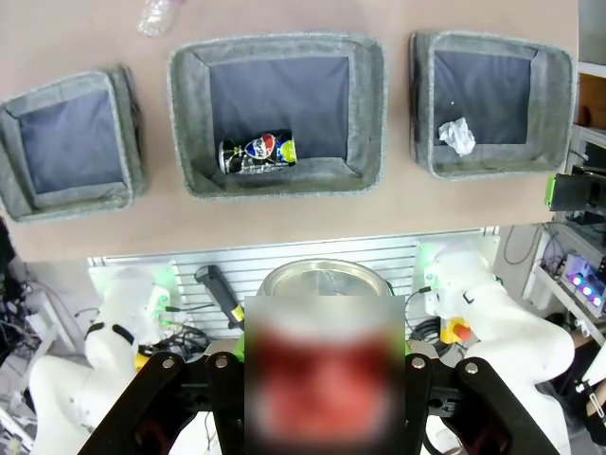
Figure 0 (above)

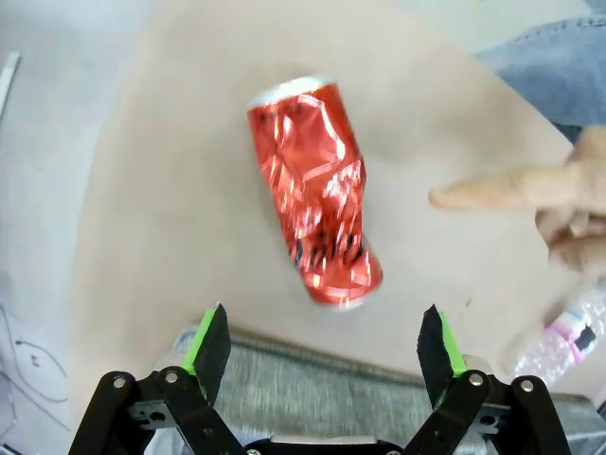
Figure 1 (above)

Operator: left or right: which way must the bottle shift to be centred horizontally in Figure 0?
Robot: Right.
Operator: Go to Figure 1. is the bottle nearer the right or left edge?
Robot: Right.
